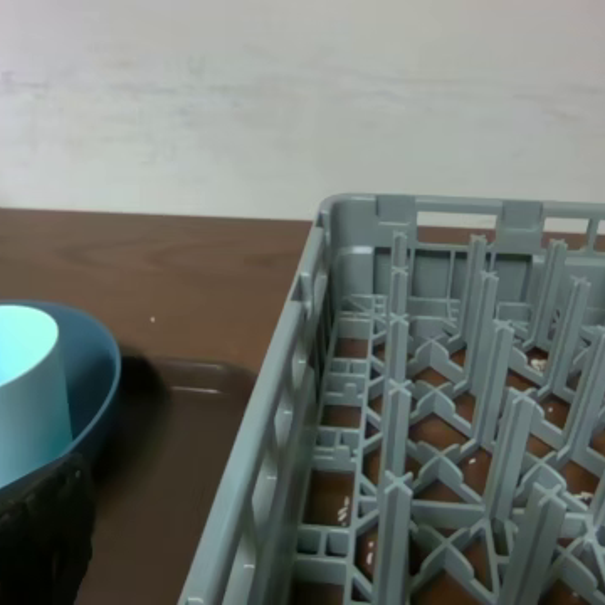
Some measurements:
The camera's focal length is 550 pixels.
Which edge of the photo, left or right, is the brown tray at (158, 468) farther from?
right

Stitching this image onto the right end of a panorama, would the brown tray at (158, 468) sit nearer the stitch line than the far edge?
yes

